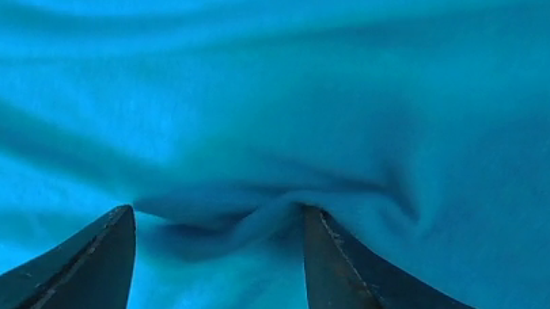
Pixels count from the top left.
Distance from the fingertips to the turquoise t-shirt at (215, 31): 2.0 inches.
